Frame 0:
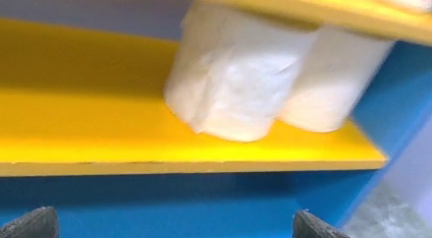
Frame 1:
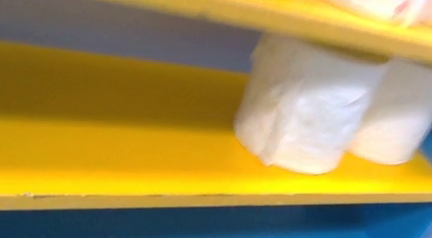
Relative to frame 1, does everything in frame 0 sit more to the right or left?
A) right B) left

B)

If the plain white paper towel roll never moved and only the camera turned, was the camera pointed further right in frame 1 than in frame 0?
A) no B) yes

A)

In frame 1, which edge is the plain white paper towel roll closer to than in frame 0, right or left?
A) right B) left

A)

